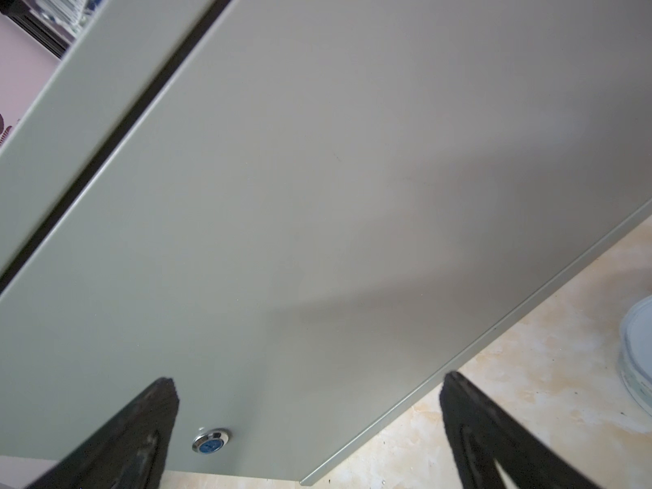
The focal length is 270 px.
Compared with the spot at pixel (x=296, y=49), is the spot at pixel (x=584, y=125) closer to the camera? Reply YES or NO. NO
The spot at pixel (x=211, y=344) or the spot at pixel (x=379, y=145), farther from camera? Looks like the spot at pixel (x=211, y=344).
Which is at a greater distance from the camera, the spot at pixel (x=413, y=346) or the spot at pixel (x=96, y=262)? The farther one is the spot at pixel (x=413, y=346).
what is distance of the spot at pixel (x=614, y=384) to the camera Estimated at 22.9 centimeters.
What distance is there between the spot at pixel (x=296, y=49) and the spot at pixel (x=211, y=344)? Just about 14.6 centimeters.
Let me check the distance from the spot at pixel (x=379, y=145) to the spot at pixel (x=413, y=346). They're about 17.6 centimeters apart.
